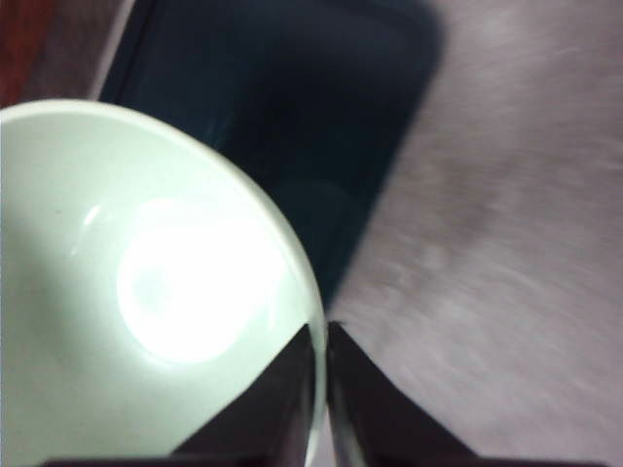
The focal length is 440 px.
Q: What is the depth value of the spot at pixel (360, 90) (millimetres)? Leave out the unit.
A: 215
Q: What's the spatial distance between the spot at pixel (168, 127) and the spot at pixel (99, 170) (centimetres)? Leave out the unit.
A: 5.7
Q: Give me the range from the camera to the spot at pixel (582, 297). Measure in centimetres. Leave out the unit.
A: 20.2
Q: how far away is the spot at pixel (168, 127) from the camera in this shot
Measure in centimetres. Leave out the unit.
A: 10.8
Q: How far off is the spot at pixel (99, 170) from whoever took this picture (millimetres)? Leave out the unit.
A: 151
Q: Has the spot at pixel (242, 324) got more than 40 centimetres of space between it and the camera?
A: no
